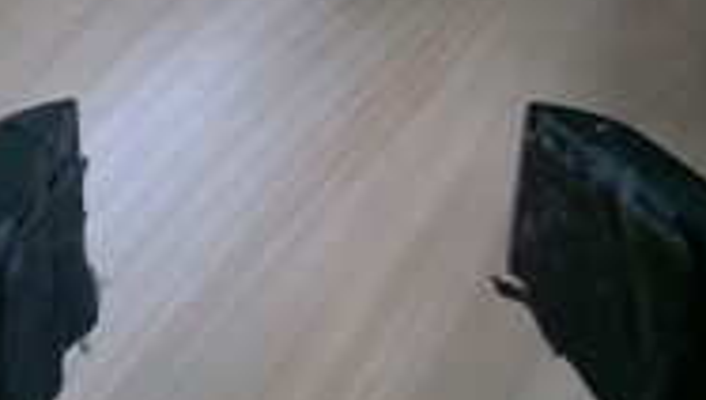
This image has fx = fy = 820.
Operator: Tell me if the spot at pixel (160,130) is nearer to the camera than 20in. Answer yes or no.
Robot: Yes.
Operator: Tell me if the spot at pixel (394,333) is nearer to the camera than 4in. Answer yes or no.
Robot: No.
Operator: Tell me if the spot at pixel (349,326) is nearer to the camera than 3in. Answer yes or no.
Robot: No.
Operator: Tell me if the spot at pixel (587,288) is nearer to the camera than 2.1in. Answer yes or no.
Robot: No.
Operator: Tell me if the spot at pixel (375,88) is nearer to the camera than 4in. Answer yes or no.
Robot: No.
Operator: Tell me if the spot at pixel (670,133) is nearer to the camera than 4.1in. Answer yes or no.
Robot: No.
